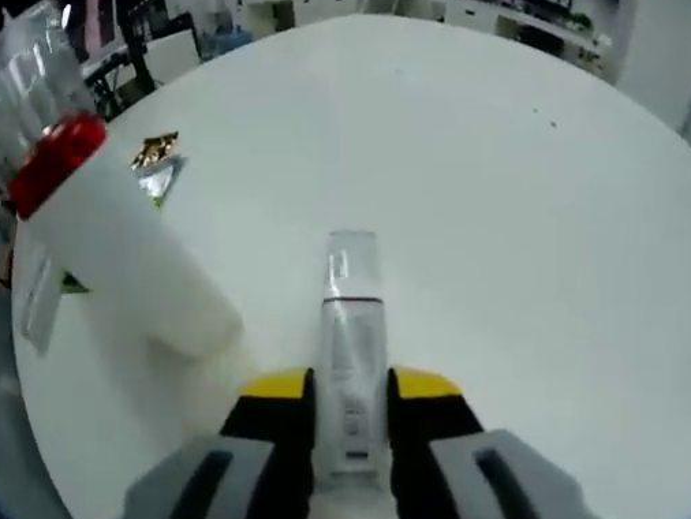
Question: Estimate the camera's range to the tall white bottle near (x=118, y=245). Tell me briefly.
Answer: Measured from the camera, the tall white bottle near (x=118, y=245) is 68 millimetres away.

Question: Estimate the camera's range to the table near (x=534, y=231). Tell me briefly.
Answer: Measured from the camera, the table near (x=534, y=231) is 168 millimetres away.

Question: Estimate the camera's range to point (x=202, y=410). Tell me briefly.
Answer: Measured from the camera, point (x=202, y=410) is 122 millimetres away.

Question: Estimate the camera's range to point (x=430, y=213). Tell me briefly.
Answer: Measured from the camera, point (x=430, y=213) is 183 millimetres away.

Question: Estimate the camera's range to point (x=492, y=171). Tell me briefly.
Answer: Measured from the camera, point (x=492, y=171) is 205 millimetres away.

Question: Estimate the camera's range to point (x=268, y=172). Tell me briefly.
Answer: Measured from the camera, point (x=268, y=172) is 221 millimetres away.

